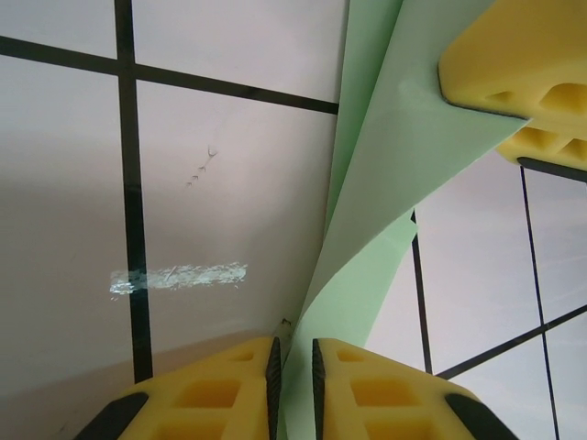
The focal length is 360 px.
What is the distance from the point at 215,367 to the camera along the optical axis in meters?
0.074

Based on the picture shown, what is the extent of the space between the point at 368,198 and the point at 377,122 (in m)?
0.026

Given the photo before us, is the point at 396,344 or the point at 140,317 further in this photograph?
the point at 396,344

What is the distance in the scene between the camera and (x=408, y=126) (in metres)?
0.101

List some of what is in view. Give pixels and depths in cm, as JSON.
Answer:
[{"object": "paper", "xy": [404, 166], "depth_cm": 9.6}]

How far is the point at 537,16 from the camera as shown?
3.13 inches

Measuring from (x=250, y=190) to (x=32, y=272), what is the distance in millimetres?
53

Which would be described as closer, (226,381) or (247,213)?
(226,381)

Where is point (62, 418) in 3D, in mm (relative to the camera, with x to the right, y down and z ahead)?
(-45, 39, 71)

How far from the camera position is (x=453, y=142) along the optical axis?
95mm

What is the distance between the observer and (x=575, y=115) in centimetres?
8.7

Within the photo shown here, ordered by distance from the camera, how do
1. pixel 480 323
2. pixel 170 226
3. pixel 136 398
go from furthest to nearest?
pixel 480 323 → pixel 170 226 → pixel 136 398

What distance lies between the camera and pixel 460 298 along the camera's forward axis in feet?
0.497

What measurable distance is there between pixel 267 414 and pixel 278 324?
1.20 inches

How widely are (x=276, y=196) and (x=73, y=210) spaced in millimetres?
51

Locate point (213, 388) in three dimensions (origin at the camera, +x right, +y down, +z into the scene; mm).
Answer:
(-16, 33, 72)

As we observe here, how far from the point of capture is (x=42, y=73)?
0.246 ft

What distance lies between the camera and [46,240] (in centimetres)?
7.2
